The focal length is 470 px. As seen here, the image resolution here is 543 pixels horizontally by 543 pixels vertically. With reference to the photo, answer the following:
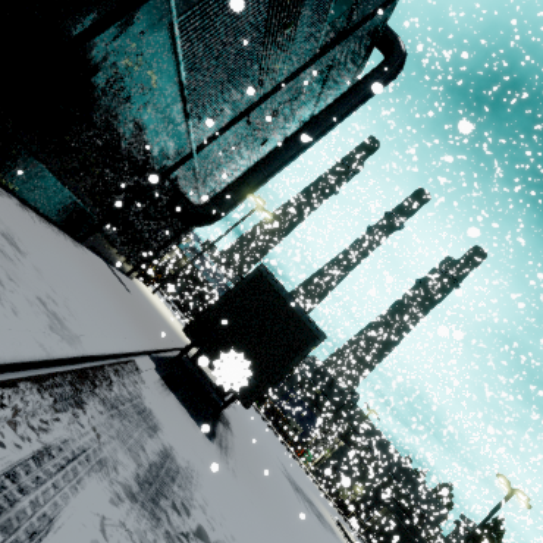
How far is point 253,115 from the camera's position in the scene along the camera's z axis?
16864mm

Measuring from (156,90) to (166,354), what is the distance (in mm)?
8971

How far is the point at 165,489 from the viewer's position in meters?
6.26

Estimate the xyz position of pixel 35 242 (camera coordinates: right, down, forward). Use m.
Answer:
(-4.55, -0.57, 8.62)

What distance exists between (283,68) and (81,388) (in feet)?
44.2

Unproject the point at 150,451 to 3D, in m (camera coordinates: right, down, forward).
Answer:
(-1.80, 2.60, 6.89)

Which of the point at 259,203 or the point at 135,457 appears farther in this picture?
the point at 259,203

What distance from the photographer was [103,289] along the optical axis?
480 inches

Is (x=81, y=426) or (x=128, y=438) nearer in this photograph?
(x=81, y=426)

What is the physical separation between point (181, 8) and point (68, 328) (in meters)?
6.64

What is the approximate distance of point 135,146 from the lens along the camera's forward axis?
12763mm

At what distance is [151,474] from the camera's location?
6214 mm

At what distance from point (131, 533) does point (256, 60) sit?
42.4 feet

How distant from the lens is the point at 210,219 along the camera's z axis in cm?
1868

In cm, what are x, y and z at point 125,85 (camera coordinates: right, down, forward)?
(-332, -421, 1008)

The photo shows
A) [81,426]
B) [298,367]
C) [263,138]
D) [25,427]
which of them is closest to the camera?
[25,427]

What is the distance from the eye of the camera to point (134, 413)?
750 centimetres

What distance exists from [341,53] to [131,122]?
36.3ft

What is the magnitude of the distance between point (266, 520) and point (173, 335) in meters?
12.3

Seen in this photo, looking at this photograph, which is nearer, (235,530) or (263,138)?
(235,530)

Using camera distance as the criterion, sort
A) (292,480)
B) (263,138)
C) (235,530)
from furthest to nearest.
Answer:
(292,480) → (263,138) → (235,530)

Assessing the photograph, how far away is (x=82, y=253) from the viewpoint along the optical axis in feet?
45.4

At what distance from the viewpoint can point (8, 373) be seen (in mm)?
4183
